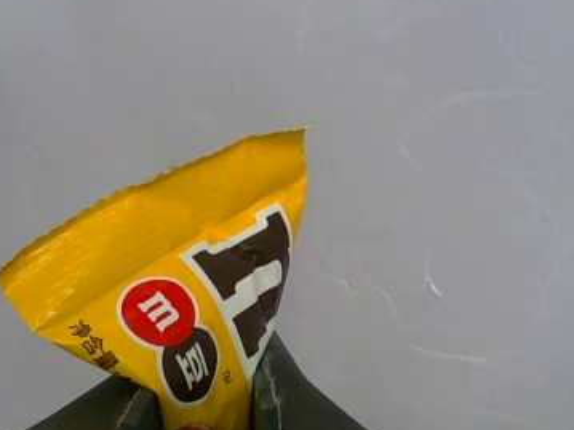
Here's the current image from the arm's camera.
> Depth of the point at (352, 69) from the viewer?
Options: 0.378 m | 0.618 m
0.378 m
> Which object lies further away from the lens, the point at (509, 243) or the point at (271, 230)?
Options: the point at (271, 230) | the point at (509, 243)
the point at (509, 243)
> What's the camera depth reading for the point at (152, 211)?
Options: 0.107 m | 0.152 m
0.107 m
